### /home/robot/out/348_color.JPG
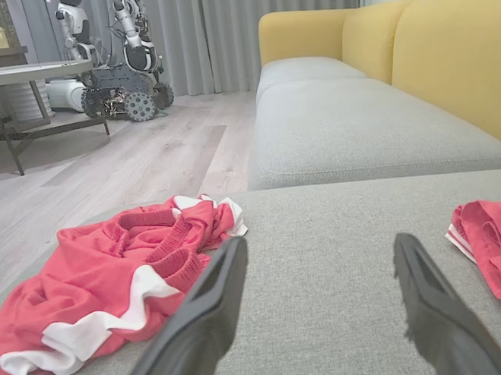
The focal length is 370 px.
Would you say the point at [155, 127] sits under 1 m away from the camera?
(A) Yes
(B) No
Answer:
B
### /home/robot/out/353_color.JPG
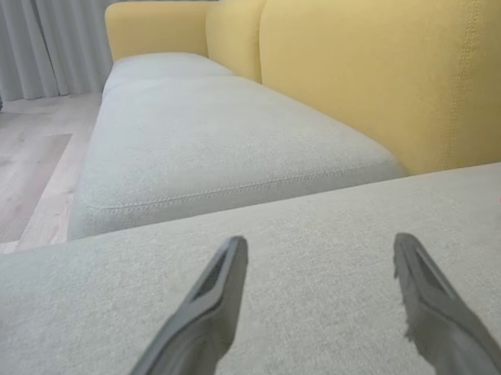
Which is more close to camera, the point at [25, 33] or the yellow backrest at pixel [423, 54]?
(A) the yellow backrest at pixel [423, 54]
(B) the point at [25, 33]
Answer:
A
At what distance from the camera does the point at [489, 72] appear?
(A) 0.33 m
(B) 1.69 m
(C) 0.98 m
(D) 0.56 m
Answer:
D
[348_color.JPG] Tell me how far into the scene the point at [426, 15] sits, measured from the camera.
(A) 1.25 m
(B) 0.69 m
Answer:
A
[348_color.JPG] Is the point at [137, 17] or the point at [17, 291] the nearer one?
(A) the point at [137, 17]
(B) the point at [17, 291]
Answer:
B
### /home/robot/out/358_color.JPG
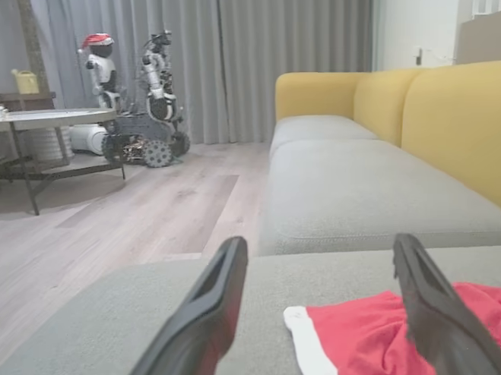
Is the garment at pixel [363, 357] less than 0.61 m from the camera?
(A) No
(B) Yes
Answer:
B
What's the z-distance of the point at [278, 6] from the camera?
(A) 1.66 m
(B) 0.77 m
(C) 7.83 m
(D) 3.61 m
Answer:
D
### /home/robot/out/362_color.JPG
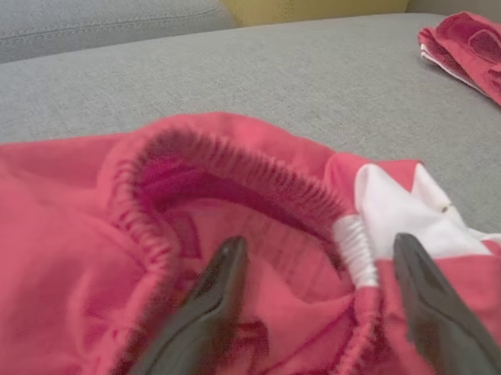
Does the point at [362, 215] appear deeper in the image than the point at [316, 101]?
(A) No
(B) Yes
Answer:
A
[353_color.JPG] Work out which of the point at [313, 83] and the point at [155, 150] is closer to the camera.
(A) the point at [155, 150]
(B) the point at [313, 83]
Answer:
A
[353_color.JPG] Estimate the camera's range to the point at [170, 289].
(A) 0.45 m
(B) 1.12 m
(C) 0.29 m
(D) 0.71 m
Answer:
C
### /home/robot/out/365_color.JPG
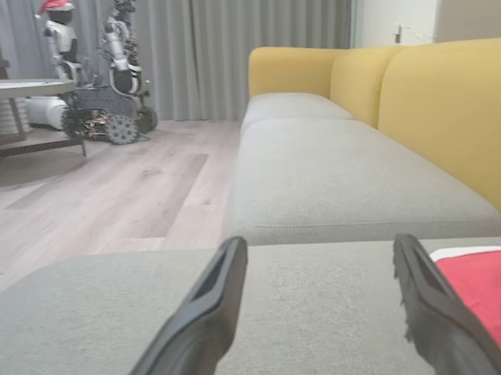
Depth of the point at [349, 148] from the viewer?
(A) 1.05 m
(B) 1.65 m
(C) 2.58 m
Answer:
A
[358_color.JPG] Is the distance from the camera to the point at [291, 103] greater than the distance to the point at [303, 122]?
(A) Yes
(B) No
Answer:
A
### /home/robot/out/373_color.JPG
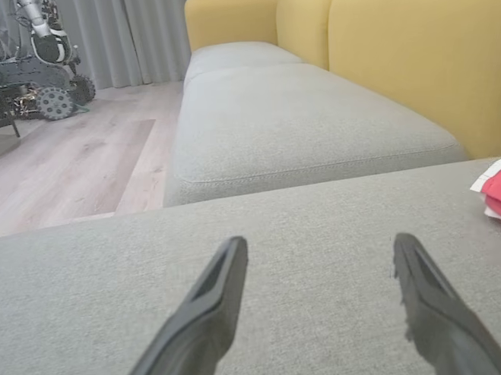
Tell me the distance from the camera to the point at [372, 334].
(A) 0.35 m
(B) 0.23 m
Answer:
B
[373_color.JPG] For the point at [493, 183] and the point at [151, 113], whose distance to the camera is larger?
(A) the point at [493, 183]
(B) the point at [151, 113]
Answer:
B
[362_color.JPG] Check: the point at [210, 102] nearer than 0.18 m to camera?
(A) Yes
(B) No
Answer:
B
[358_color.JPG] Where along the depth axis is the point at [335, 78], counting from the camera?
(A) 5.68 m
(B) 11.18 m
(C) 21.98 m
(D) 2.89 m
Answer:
D
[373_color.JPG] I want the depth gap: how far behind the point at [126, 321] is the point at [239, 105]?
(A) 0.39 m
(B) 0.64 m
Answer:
B
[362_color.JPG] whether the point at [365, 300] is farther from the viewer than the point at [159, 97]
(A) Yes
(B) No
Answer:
B
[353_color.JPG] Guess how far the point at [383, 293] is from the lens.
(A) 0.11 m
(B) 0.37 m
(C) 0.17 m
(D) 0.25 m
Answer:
D
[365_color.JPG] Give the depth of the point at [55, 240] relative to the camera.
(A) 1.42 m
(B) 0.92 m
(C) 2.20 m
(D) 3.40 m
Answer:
A
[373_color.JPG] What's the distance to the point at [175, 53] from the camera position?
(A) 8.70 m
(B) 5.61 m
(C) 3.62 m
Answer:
C
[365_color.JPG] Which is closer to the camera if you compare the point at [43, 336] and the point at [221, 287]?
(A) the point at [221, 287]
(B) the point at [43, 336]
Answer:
A
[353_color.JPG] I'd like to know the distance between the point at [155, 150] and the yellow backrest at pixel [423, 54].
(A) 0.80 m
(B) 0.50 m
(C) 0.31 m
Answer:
B
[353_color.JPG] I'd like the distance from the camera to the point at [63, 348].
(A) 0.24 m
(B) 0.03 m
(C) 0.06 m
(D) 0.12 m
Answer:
A
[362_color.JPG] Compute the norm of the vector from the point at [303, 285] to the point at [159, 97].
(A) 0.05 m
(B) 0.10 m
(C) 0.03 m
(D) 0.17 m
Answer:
D
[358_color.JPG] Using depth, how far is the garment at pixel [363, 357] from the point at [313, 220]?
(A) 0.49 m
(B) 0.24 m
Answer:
A
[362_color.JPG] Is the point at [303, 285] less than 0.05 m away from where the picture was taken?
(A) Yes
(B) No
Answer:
B
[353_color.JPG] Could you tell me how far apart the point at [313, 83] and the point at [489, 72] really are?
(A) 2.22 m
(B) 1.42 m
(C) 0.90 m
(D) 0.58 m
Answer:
D
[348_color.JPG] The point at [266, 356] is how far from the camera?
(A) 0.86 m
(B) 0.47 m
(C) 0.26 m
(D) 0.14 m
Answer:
C
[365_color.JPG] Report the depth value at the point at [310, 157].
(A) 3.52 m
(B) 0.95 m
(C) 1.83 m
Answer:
B
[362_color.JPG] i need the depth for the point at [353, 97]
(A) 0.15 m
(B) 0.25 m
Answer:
B
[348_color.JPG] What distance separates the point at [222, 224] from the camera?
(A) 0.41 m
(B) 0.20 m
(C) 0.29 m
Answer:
A
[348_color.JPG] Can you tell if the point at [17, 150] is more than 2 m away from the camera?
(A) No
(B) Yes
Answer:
B
